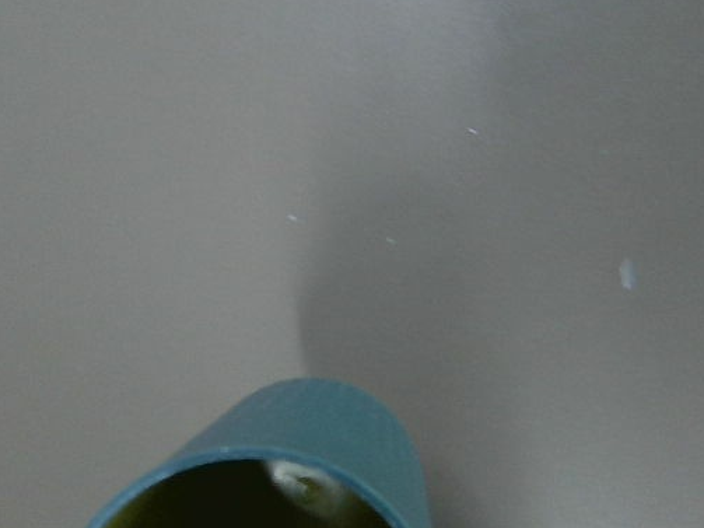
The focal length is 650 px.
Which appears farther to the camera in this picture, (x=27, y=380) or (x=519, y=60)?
(x=27, y=380)

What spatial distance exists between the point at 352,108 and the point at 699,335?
19.4 centimetres

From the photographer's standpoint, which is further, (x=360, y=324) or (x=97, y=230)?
(x=97, y=230)

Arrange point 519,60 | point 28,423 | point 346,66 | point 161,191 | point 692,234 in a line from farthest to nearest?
point 28,423 → point 161,191 → point 346,66 → point 519,60 → point 692,234

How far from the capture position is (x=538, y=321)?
0.299 metres

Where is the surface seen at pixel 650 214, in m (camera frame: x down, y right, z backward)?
(-0.022, 0.133, -0.284)

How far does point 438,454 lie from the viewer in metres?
0.312

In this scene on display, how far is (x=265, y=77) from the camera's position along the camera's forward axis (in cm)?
34.3

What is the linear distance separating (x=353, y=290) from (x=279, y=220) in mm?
54

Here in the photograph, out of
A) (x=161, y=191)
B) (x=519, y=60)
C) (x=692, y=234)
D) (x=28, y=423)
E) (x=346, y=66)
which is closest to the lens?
(x=692, y=234)

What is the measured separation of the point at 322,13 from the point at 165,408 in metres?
0.226

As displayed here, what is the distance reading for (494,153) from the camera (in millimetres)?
305

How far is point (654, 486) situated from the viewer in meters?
0.283

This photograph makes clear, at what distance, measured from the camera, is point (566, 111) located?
0.970ft

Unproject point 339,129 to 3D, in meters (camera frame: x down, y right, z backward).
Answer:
(-0.069, -0.006, -0.330)

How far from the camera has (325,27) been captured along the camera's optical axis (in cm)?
33.3

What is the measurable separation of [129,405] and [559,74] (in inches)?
11.13

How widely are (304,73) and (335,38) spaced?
2.4 cm

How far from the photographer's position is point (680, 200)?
11.05 inches

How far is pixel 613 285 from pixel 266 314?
0.171 metres

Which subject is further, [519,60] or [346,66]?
[346,66]

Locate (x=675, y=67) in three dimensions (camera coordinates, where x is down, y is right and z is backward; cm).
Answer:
(-8.8, 14.5, -28.2)

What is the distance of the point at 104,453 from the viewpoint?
0.368m
